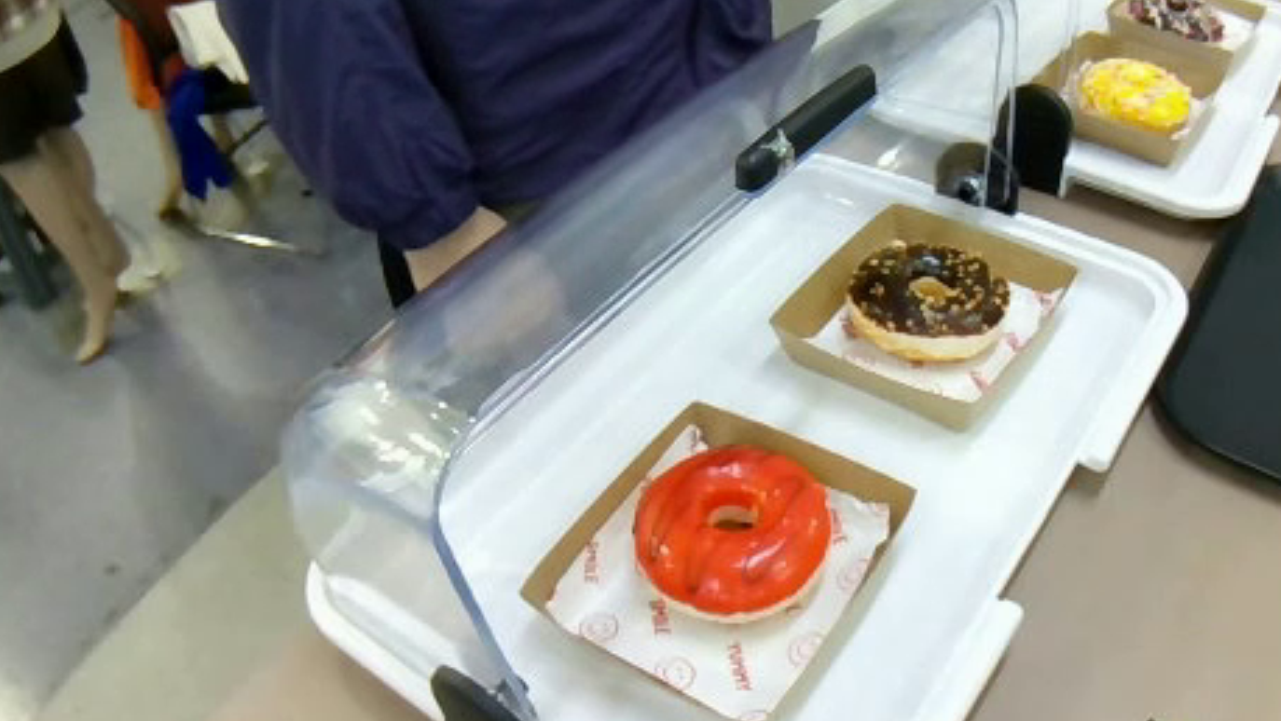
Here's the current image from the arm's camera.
width across the red donut at (734, 526):
8.8 centimeters
width across the chocolate sprinkle donut at (913, 289):
9.2 centimeters
farther from viewpoint the red donut at (734, 526) vs the yellow-iced donut at (1136, 93):
the yellow-iced donut
